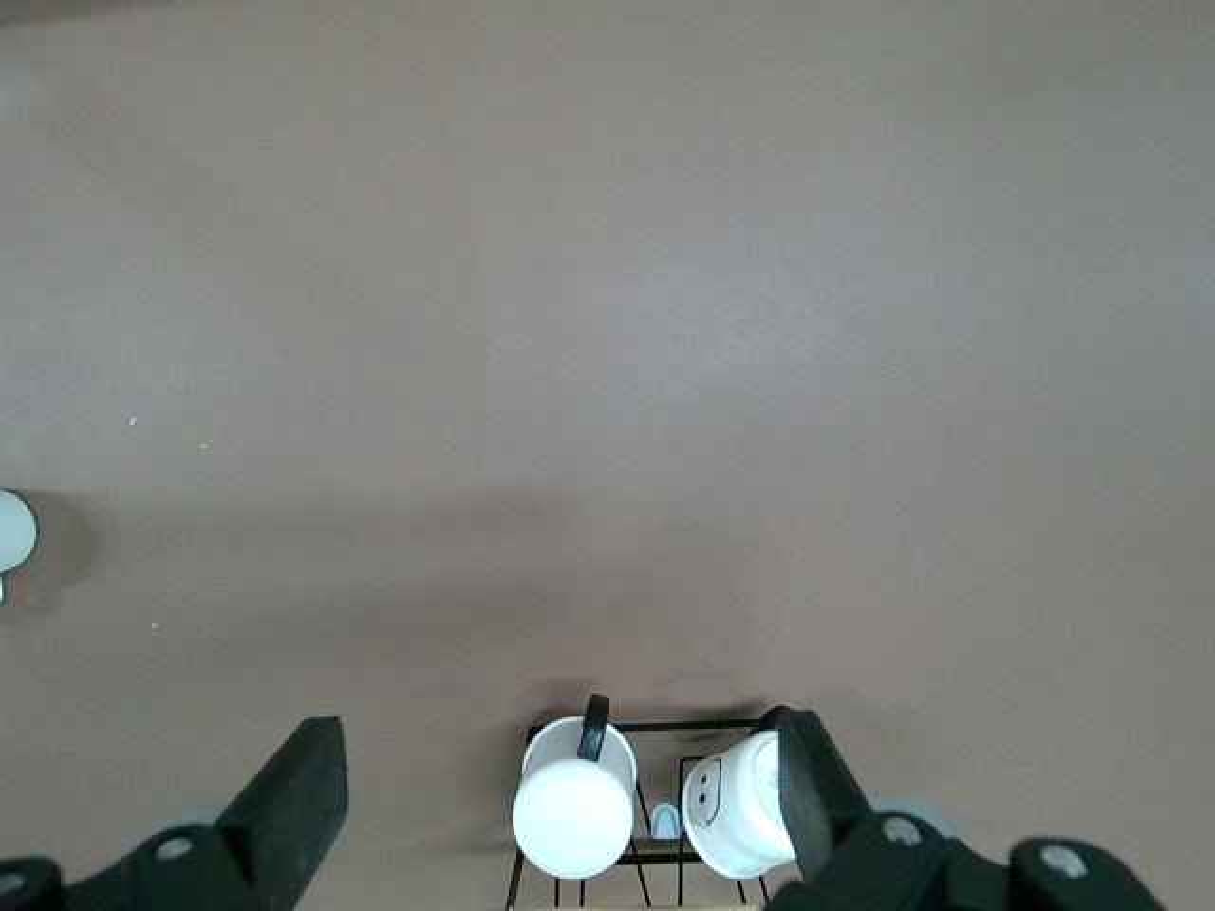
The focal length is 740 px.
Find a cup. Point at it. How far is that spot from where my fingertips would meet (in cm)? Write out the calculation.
Where the fingertips would meet: at (563, 725), depth ≈ 16.4 cm
Cup: at (572, 817), depth ≈ 51.2 cm
Ahead = object depth − fingertip depth = 51.2 − 16.4 = 34.8 cm
Right of the fingertips ≈ -1.7 cm
Down from the fingertips ≈ 19.1 cm
Total distance = √(ahead² + right² + down²) = √(34.8² + (-1.7)² + 19.1²) = 39.7 cm
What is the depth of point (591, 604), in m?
0.636
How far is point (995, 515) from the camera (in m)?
0.626
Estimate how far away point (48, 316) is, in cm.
61.9
